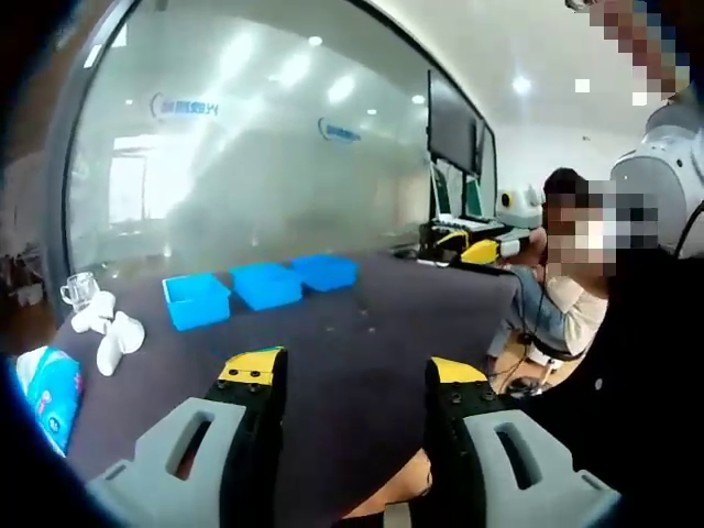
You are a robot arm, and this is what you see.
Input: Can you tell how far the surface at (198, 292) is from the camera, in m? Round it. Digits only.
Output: 0.42
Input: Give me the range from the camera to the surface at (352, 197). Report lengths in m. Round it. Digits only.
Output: 1.02
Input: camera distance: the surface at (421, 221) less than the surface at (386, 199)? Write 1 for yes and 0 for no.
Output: 0
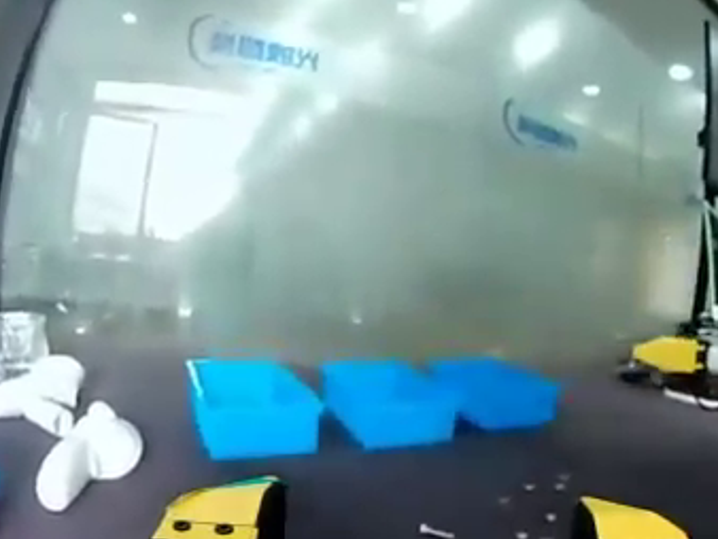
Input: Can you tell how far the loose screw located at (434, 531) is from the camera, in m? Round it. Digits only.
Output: 0.29
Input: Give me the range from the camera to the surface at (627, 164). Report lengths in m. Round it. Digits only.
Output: 1.06
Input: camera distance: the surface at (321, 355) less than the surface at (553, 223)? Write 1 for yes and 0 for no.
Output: 1
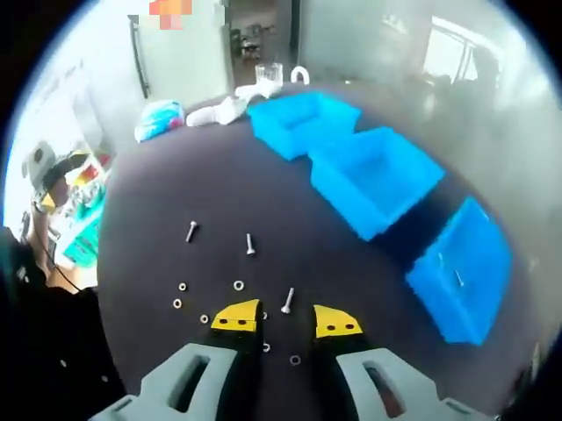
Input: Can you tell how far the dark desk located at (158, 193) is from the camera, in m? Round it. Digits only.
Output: 0.23
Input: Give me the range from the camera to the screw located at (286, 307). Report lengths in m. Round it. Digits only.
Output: 0.15
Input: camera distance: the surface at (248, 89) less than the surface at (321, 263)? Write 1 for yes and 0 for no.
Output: 0
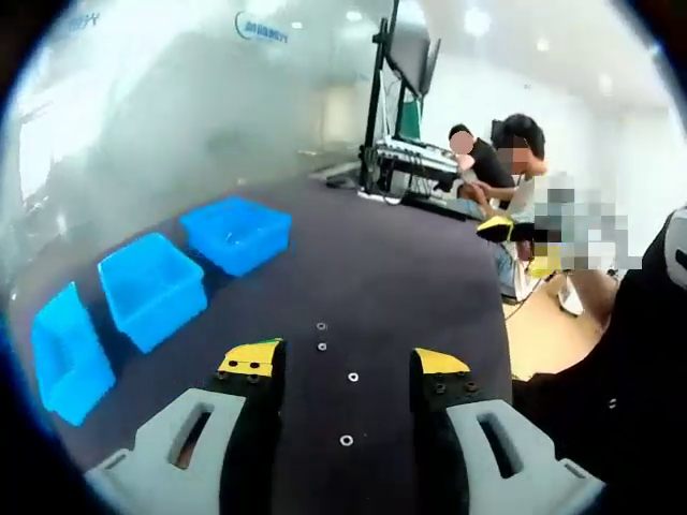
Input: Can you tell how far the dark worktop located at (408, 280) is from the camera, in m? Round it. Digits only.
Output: 0.31
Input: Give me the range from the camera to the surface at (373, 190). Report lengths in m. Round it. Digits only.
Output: 0.63
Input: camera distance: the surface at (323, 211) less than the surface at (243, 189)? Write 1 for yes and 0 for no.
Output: 1
